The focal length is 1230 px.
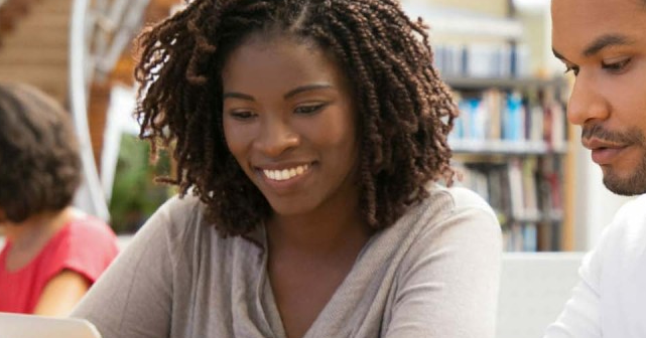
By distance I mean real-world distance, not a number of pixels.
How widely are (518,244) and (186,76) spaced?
5.89 m

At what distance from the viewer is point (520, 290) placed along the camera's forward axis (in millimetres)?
2999

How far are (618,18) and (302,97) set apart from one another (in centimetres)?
57

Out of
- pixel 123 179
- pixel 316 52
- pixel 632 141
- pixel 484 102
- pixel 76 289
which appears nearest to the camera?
pixel 632 141

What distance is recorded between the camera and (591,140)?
1154mm

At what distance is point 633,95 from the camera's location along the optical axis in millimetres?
1125

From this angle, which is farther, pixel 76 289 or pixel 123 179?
pixel 123 179

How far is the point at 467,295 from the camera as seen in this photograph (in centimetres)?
157

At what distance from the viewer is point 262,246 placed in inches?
68.4

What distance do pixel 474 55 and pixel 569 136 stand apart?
0.76m

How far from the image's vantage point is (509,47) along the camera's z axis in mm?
7177

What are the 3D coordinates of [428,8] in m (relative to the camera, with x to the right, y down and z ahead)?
(0.67, -1.02, 7.79)

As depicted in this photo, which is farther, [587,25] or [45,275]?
[45,275]

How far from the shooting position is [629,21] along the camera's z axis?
1125 millimetres

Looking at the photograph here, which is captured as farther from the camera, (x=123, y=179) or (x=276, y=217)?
(x=123, y=179)

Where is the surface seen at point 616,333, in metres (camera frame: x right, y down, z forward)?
(0.31, 0.18, 1.29)

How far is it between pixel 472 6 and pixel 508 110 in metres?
3.94

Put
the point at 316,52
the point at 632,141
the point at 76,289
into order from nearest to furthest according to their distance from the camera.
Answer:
the point at 632,141 → the point at 316,52 → the point at 76,289

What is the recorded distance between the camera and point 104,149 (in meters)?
7.94

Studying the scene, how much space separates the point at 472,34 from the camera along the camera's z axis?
8047mm

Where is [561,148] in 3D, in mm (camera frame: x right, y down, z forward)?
(1407, -123, 7146)

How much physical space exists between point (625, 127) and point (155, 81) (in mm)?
854

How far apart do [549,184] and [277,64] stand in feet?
19.7
